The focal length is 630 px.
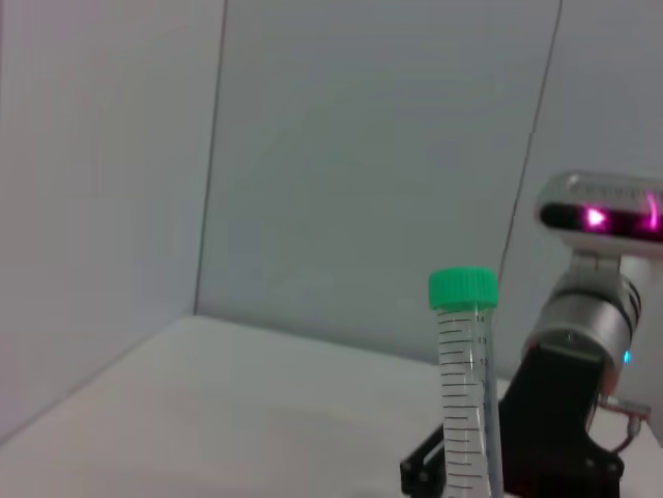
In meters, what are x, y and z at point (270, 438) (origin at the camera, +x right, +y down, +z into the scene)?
(-0.049, 0.169, 0.575)

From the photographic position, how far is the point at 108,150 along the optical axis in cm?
57.4

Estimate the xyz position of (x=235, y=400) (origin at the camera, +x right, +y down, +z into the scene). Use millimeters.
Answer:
(-89, 149, 631)

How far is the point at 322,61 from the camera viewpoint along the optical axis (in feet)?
2.507

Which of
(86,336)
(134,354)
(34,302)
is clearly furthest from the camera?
(134,354)

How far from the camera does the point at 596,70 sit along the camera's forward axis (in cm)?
71.5

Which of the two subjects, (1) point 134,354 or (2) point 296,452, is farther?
(1) point 134,354

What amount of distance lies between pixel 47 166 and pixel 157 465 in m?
0.250

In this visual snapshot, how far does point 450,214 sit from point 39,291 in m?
0.471

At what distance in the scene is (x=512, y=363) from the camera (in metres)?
0.805

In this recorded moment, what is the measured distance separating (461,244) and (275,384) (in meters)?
0.288

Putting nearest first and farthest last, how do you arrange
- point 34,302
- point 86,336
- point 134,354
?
point 34,302, point 86,336, point 134,354

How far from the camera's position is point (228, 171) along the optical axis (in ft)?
2.671

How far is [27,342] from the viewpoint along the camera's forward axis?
51.3 centimetres

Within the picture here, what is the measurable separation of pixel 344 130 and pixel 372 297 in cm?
21.6

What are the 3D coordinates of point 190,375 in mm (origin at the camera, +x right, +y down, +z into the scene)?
(-142, 130, 670)

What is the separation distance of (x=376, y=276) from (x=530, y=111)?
269 mm

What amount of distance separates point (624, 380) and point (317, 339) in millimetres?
385

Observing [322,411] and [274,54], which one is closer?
[322,411]

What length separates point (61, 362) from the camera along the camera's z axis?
567 millimetres

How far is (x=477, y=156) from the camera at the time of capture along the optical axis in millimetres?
756

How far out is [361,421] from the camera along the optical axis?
635 mm

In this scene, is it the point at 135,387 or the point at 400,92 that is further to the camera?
the point at 400,92
